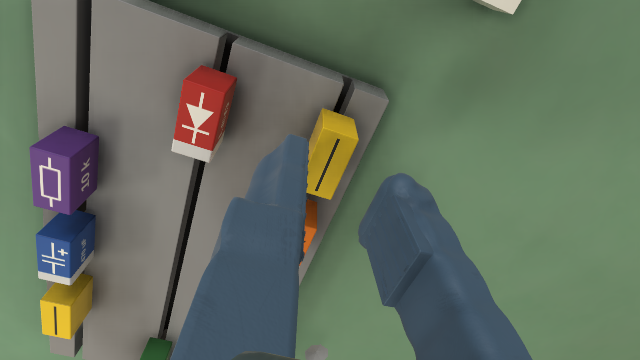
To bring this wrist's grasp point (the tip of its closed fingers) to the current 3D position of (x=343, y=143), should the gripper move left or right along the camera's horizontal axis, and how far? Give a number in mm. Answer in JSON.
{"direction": "right", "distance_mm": 20}

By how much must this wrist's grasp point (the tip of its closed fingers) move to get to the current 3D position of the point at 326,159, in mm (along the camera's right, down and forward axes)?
(12, -6, 14)

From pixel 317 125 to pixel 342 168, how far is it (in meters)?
0.026

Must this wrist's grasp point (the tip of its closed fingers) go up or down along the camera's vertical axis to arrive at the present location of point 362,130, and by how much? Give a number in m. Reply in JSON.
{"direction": "up", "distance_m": 0.023}

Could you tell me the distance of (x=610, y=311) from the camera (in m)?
0.292

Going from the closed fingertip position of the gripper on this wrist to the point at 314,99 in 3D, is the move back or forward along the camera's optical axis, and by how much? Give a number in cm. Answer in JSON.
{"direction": "forward", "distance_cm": 2.5}

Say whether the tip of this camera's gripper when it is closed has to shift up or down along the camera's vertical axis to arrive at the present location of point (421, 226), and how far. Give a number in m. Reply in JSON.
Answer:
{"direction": "down", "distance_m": 0.019}

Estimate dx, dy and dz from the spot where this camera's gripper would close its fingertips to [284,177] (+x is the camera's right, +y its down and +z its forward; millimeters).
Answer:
(-2, 3, -40)

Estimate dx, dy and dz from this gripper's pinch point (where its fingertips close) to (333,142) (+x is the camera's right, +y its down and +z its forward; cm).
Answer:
(1.5, -1.4, 0.9)

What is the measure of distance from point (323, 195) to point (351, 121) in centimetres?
4.0

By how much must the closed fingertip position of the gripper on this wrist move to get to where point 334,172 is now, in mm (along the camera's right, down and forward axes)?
(16, 0, 18)

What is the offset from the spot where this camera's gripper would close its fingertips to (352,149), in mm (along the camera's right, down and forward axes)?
(24, -11, 11)

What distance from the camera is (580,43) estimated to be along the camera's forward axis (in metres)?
0.181

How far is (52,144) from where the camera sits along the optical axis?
0.167 meters

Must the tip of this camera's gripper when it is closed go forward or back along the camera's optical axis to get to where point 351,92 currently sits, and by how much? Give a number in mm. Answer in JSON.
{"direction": "forward", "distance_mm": 28}

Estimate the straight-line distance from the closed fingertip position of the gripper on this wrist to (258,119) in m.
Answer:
0.048

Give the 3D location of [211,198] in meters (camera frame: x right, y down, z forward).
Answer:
(-0.065, 0.011, 0.207)

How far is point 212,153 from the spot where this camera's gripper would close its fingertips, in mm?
45

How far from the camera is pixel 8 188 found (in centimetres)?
22.7

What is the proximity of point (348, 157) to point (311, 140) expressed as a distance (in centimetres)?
2.5
